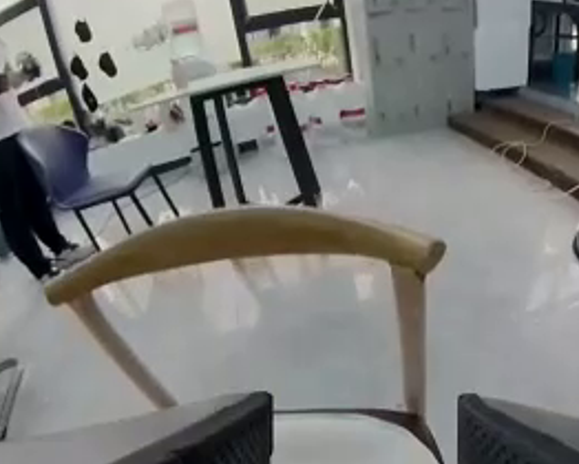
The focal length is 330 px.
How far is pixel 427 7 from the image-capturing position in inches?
96.11

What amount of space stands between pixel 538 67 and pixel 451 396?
4.07 m

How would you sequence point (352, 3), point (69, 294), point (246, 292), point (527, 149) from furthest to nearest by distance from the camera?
point (352, 3)
point (527, 149)
point (246, 292)
point (69, 294)

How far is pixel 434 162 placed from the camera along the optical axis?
234.3 centimetres

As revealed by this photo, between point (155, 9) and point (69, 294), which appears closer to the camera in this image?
point (69, 294)

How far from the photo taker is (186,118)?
11.138ft

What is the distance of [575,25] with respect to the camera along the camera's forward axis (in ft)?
9.02

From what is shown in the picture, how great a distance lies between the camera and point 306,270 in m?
1.60

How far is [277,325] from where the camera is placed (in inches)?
52.81

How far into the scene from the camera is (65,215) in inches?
131.18

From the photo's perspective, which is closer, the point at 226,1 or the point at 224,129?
the point at 224,129

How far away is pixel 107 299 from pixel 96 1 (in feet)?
10.30

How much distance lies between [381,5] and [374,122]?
1046 mm

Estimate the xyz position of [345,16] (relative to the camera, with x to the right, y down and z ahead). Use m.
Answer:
(0.500, -2.248, 3.128)

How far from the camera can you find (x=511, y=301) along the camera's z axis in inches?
43.35

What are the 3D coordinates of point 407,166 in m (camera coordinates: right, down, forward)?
(0.861, -0.489, 2.357)

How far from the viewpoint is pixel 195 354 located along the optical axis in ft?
4.32

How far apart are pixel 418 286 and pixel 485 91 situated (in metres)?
3.51

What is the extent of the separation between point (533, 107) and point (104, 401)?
3.62 metres

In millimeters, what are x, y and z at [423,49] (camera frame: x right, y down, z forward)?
(1138, -1660, 2638)

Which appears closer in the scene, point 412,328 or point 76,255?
point 412,328

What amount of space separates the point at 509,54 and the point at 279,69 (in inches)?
108.50

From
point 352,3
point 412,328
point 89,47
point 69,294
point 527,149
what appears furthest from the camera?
point 89,47
